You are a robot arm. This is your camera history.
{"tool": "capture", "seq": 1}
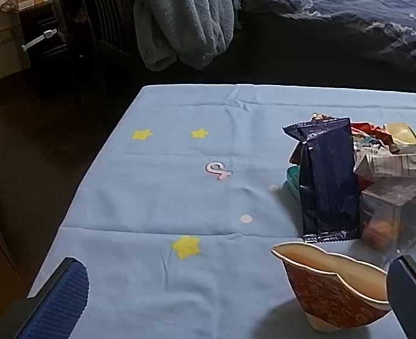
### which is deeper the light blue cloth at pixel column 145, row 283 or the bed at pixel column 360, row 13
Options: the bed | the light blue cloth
the bed

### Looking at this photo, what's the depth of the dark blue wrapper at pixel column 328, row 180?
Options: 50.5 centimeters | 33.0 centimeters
33.0 centimeters

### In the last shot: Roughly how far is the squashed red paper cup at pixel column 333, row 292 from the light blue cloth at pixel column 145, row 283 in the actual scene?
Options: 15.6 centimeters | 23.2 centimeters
15.6 centimeters

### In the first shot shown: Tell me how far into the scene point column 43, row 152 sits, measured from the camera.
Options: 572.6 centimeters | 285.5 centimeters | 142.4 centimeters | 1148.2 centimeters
142.4 centimeters

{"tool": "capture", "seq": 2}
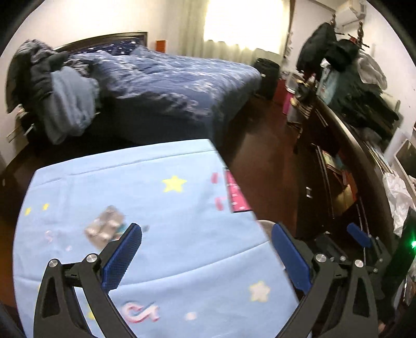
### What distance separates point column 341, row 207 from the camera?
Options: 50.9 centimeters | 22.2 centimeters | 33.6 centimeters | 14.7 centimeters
50.9 centimeters

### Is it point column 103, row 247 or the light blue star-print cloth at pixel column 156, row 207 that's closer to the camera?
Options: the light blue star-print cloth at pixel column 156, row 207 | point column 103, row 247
point column 103, row 247

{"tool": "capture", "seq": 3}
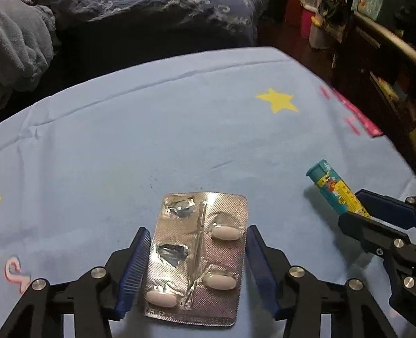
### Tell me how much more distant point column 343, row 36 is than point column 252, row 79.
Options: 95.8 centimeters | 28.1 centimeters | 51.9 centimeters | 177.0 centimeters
95.8 centimeters

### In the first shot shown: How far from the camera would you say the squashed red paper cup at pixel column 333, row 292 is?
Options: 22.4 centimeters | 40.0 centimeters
22.4 centimeters

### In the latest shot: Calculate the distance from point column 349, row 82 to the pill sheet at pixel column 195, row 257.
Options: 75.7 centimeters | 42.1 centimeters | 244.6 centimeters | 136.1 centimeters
136.1 centimeters

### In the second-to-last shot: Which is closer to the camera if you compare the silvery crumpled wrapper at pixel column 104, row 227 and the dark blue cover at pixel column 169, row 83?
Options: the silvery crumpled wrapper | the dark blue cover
the silvery crumpled wrapper

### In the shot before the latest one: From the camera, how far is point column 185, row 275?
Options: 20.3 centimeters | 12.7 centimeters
20.3 centimeters

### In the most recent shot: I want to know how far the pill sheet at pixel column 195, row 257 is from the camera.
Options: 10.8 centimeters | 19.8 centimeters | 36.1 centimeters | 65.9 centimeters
10.8 centimeters

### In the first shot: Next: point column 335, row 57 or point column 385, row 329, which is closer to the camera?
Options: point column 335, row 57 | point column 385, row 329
point column 385, row 329

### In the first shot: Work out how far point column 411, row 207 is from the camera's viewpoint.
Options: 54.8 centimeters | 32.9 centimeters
32.9 centimeters

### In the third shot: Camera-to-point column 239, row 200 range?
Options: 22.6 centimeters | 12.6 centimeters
12.6 centimeters

